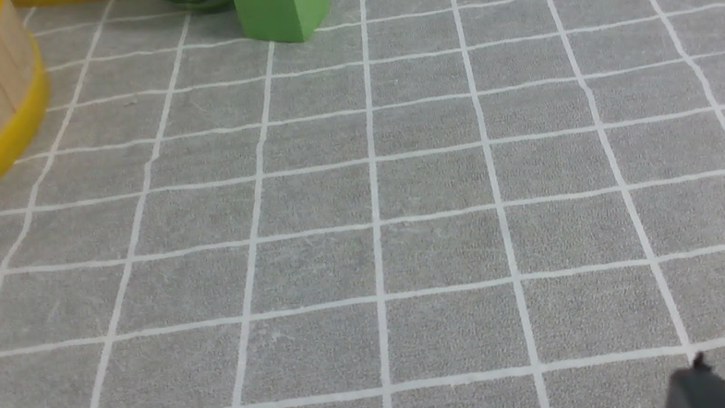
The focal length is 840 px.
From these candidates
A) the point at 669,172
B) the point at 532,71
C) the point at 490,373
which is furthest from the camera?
the point at 532,71

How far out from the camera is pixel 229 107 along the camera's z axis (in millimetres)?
395

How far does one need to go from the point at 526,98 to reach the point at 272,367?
0.543 ft

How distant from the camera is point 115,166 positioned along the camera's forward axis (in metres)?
0.375

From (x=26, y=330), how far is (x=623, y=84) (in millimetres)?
257

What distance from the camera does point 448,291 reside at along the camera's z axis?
288 millimetres

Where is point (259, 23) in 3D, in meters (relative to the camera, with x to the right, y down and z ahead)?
(-0.051, -0.090, 0.428)

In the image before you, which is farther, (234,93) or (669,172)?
(234,93)

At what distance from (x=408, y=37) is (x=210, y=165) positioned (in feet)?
0.395

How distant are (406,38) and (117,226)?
166 mm

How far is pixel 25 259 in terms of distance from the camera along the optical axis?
1.111ft

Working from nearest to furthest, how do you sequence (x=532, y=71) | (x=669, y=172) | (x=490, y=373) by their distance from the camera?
(x=490, y=373) → (x=669, y=172) → (x=532, y=71)

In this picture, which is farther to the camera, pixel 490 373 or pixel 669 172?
pixel 669 172

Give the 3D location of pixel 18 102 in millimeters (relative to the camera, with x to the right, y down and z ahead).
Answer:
(-153, -45, 389)

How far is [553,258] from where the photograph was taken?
11.42 inches

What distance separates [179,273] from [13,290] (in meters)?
0.064

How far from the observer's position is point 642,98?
34.8cm

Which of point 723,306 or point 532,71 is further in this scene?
point 532,71

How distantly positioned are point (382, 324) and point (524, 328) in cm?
4.8

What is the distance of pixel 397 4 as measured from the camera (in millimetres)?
441

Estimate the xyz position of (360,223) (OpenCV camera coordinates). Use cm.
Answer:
(-0.1, 0.8, 32.1)

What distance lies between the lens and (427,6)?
43.4 centimetres

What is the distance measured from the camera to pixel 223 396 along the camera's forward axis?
0.272 m
